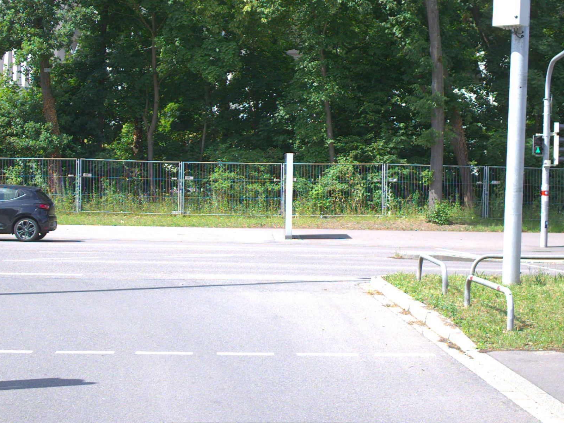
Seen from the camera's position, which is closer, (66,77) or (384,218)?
(384,218)

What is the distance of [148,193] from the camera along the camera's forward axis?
4386 cm

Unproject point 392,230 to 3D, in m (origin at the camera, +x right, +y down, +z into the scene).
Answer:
(3.47, 0.57, 37.88)

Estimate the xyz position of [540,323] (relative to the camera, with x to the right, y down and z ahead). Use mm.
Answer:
(2550, 1094, 11976)

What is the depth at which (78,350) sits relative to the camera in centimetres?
1053

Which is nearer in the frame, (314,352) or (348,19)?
(314,352)

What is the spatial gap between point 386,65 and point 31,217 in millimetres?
17316

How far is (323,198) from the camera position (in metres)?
42.1

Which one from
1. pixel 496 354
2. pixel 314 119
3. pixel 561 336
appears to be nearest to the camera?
pixel 496 354

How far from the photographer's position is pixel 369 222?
39.7 metres

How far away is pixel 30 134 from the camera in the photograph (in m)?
44.2

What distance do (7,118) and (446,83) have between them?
52.1 feet

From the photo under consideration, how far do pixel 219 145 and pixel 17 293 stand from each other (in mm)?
31010

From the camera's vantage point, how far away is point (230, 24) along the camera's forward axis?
139ft

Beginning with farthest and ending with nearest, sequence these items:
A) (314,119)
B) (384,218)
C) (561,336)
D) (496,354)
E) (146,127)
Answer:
(146,127) > (314,119) > (384,218) > (561,336) > (496,354)

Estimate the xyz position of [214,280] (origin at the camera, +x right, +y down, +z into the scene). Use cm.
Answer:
(-94, 96, 1675)

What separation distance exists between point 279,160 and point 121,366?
3436cm

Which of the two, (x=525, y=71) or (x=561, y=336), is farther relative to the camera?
(x=525, y=71)

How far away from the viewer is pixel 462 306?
1314cm

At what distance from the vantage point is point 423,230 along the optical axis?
38091mm

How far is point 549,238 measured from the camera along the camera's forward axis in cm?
3645

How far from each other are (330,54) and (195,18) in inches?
204

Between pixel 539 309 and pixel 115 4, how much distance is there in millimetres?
34843
